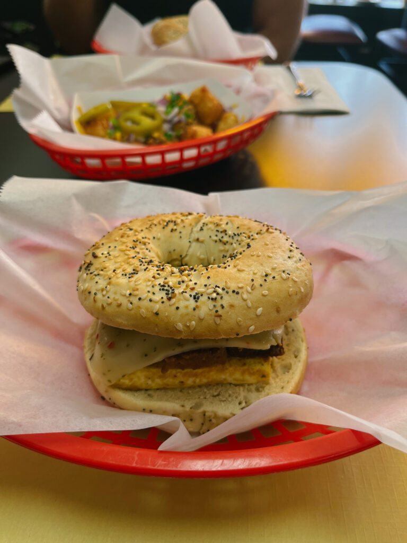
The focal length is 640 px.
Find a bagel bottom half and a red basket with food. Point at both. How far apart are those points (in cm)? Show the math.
Bagel bottom half: pixel (209, 397), depth ≈ 34.7 cm
Red basket with food: pixel (154, 132), depth ≈ 56.9 cm
Gap across the image ≈ 19.6 cm
Depth gap = 56.9 - 34.7 = 22.2 cm
Straight-line distance = √(gap across the image² + depth gap²) = √(19.6² + 22.2²) = 29.6 cm
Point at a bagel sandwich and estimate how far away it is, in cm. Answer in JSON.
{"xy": [195, 315], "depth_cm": 32.6}
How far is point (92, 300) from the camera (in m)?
0.34
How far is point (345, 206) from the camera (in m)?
0.42
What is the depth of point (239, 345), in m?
0.34
